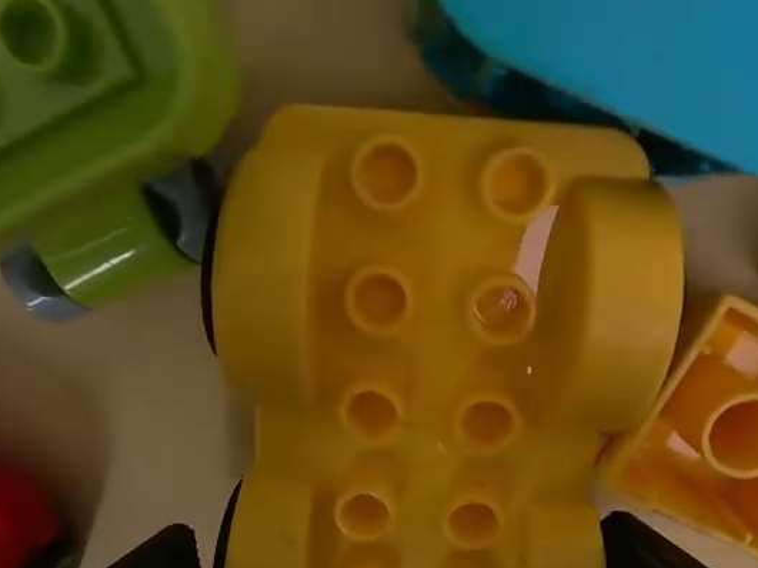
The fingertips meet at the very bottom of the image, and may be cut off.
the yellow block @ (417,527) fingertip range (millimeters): 18
